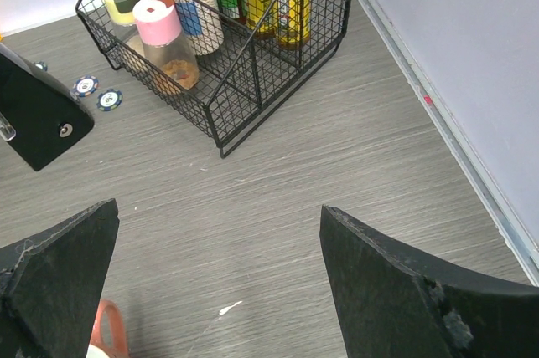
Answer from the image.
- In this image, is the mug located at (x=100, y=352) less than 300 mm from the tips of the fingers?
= Yes
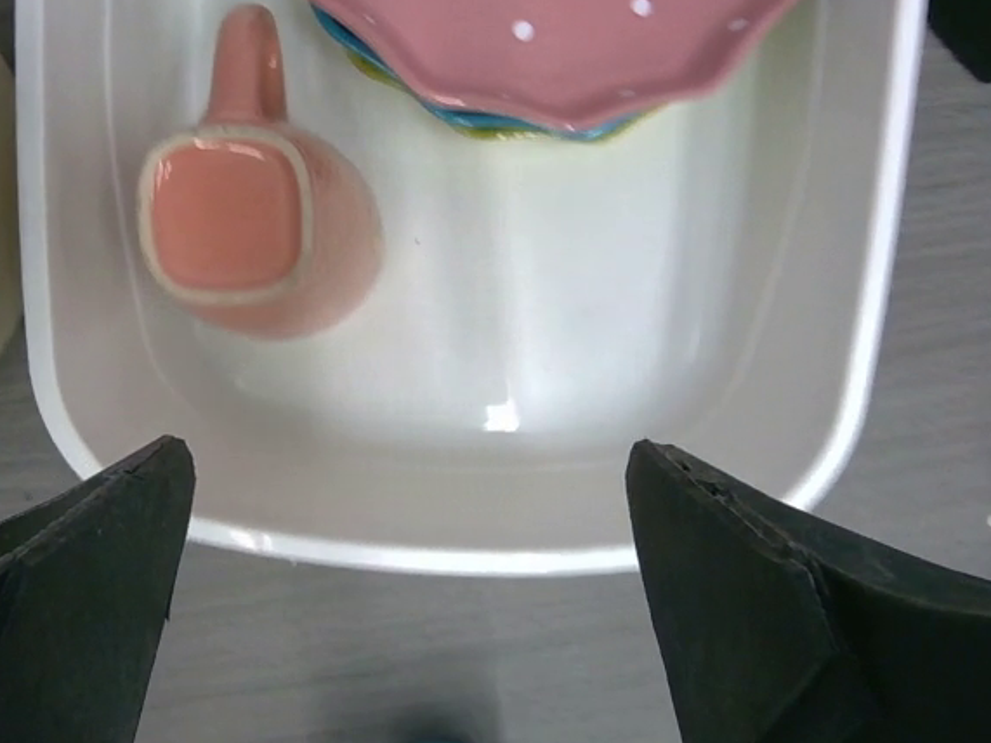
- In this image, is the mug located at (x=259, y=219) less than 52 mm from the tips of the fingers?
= No
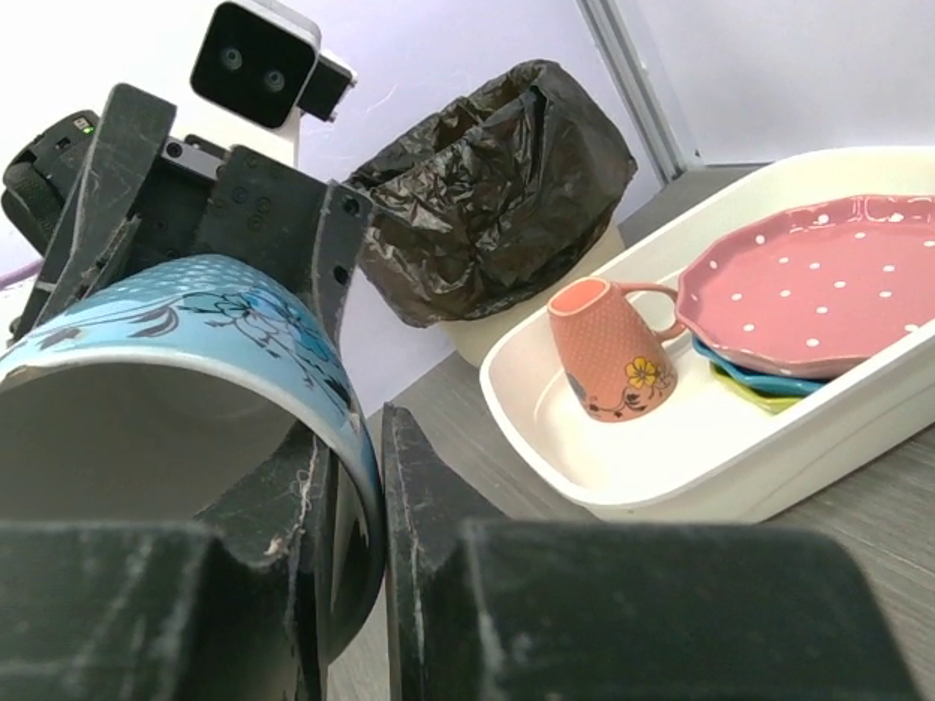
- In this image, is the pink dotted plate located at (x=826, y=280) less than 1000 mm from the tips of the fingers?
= Yes
